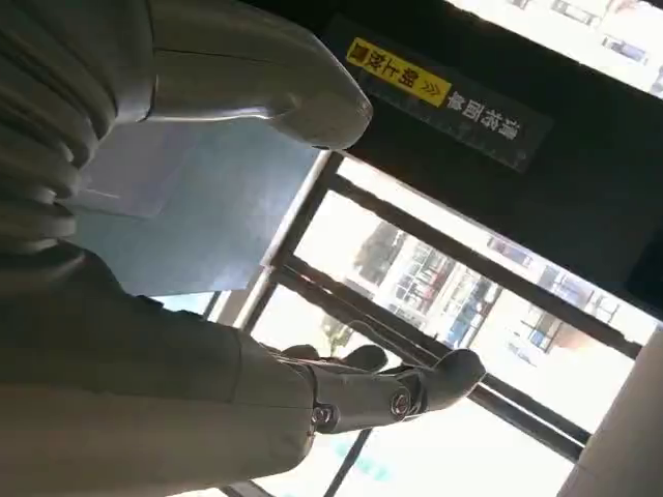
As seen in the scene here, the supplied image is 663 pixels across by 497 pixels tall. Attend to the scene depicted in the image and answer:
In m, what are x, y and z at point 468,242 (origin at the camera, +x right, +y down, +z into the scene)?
(0.778, -0.032, 2.477)

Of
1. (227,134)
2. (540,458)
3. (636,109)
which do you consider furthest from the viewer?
(540,458)

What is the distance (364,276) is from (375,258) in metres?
0.126

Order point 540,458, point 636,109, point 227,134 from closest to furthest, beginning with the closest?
1. point 636,109
2. point 227,134
3. point 540,458

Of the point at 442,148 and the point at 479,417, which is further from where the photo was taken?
the point at 479,417

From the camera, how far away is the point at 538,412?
7.489 ft

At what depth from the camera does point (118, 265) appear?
1.584 ft

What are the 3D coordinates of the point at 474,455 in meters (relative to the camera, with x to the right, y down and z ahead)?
(0.756, 1.088, 2.283)

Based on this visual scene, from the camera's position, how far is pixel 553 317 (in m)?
2.328

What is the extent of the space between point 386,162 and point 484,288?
2.241 meters

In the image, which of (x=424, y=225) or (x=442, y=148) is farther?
(x=424, y=225)

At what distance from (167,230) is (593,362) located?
242.6 centimetres

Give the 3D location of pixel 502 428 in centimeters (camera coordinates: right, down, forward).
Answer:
(90.3, 94.8, 227.4)

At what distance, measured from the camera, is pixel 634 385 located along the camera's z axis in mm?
1900

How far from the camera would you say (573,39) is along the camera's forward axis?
2.402 m

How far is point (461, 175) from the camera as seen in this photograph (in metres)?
0.348

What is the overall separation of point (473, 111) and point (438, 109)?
0.028m

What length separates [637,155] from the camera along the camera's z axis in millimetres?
311

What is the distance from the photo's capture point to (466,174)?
13.64 inches

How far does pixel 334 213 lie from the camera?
2.659m

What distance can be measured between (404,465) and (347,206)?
146.5 centimetres

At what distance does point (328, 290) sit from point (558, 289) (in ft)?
4.141

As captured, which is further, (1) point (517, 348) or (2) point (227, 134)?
(1) point (517, 348)
